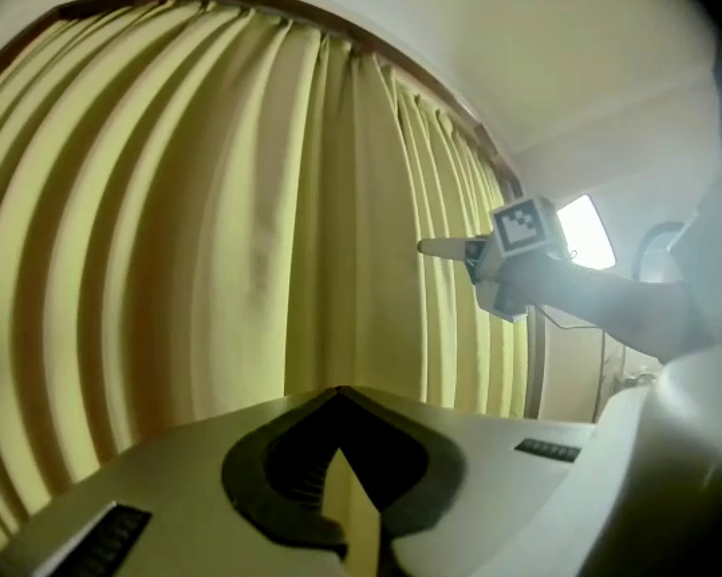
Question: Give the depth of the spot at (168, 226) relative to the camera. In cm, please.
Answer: Somewhere near 22.1 cm.

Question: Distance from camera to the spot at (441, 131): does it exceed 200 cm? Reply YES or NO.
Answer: NO

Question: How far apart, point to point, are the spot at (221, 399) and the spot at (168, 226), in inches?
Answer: Looks like 10.7 in.

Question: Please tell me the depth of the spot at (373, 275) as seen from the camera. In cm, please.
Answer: 45.3 cm, roughly.

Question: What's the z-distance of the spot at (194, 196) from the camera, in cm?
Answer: Somewhere near 22.8 cm.

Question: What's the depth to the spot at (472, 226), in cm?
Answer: I'd estimate 78.3 cm.

